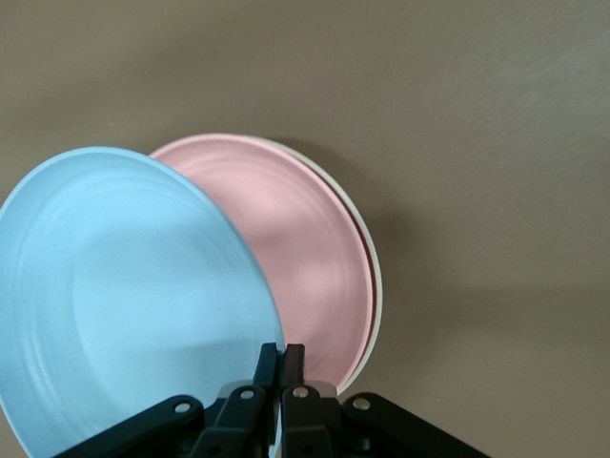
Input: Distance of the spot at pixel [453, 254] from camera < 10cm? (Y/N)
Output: N
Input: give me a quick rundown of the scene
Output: A few round plates overlap on a plain brownish-grey surface, with a blue one on top, a pink one behind it and a pale rim showing at the back. The black gripper comes in from the bottom edge, and the rest of the surface is clear.
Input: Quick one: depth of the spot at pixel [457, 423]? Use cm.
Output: Approximately 23.3cm.
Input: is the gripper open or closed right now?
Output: The gripper looks closed, with its fingertips together.
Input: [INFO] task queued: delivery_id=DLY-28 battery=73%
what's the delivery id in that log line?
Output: The delivery id is DLY-28.
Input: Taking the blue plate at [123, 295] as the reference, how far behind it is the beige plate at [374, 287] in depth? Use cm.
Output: 3.6cm.
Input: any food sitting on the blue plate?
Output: No, the blue plate is empty.
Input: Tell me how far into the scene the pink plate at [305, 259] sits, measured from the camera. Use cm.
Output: About 23.7cm from the camera.
